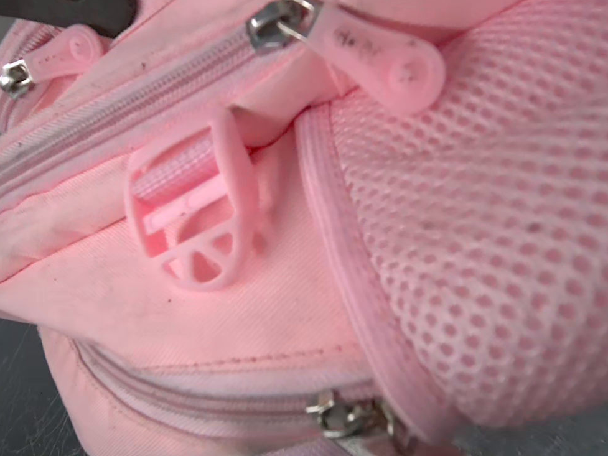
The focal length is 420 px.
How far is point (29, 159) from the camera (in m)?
0.141
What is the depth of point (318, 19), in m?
0.088
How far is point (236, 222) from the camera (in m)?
0.092
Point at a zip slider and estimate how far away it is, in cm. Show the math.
Position in the image: (391, 61)
Edges: (260, 10), (441, 90)
Size in the image = √((441 − 260)² + (90 − 10)²) = 198 px
Real size ≈ 4.3 cm
Depth = focal length × real size ÷ size in the image = 420 × 4.3 ÷ 198 = 9.1 cm
